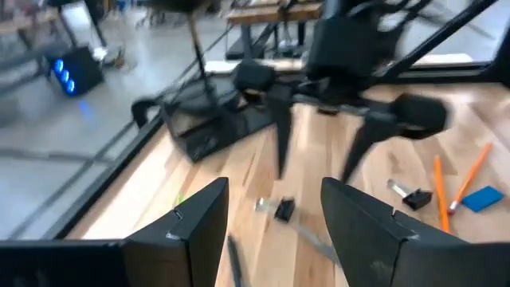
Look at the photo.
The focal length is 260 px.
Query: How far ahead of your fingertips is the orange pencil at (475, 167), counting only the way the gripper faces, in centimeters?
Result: 24.5 cm
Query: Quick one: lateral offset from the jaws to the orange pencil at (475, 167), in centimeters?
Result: Right 31.0 cm
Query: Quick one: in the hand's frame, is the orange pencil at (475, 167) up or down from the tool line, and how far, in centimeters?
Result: Down 10.3 cm
